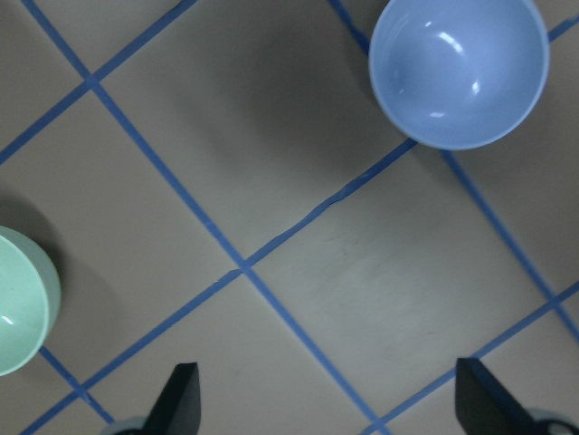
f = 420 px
- How much distance separates the camera from the point at (243, 176)? I need it in centimeters. Reply in plain English.
- Estimated at 43.9 centimeters.
- Now find how far the point at (244, 153) is from the point at (221, 220). I need it in centimeters. Reply in plain English.
- It comes to 7.5 centimeters.
- What's the camera's distance to the point at (238, 81)? I need it in centimeters. Reply in plain English.
- Its depth is about 42.4 centimeters.
- how far is it the point at (243, 408) to the point at (67, 67)
I need it in centimeters. Reply in plain English.
- I'd say 40.7 centimeters.
- Estimate how far from the lens the point at (244, 153) is. I need it in centimeters. Reply in plain English.
- It's 43.6 centimeters away.
- In this picture, how far from the camera is the point at (293, 343)? I need it in centimeters. Reply in plain English.
- Maybe 46.6 centimeters.
